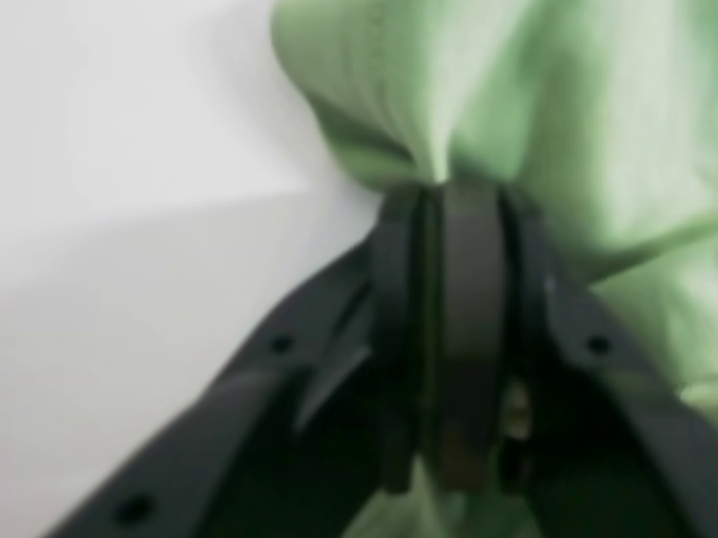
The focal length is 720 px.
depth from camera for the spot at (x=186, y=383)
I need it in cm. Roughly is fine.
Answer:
It's roughly 13 centimeters from the lens.
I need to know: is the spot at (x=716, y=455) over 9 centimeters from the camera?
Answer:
no
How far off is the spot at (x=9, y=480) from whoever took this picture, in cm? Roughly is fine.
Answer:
About 13 centimeters from the camera.
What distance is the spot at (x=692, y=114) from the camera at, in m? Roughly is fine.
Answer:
Somewhere near 0.11 meters.
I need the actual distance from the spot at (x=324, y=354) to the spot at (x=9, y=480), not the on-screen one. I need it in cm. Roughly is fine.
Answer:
Close to 8 centimeters.
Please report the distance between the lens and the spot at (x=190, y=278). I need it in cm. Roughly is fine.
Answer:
About 12 centimeters from the camera.
